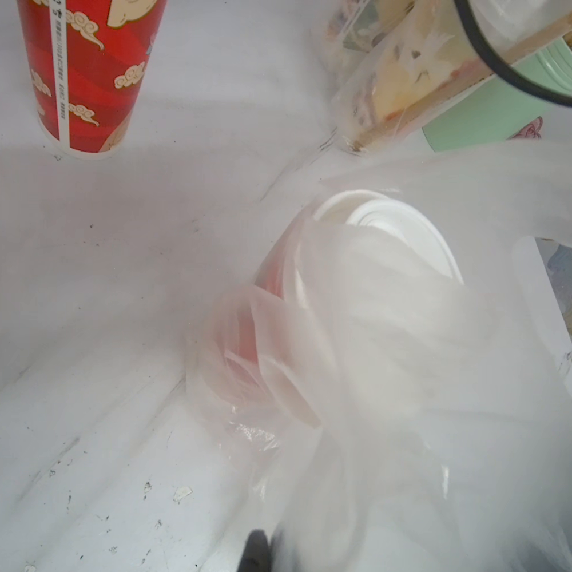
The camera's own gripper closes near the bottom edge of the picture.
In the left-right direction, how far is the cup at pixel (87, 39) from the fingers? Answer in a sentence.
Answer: In the left-right direction, the cup at pixel (87, 39) is displaced from the claw by 9.2 cm left.
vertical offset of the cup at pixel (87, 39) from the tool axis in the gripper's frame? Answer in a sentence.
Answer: In the tool frame, the up-or-down offset from the tool line to the cup at pixel (87, 39) is 12.5 cm up.
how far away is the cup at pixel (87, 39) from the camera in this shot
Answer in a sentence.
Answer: The camera's distance to the cup at pixel (87, 39) comes out to 19.4 cm.
